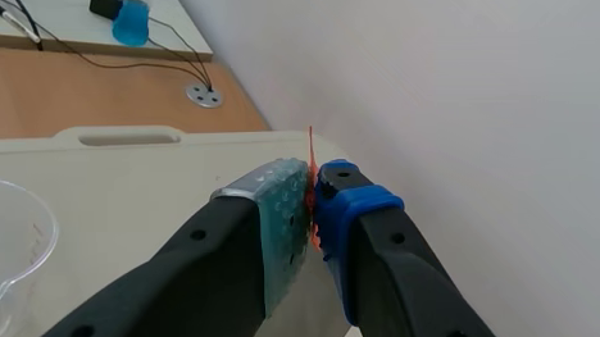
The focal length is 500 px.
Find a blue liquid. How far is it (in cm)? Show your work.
Pixel: (130, 28)
Endpoints: (114, 21), (148, 21)
Apparent size = 148 − 114 = 34 px
Physical size ≈ 6.3 cm
Distance = focal length × physical size / apparent size = 500 × 6.3 / 34 = 92.6 cm
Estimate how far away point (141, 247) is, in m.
0.43
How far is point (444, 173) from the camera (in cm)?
74.0
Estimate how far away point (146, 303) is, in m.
0.07
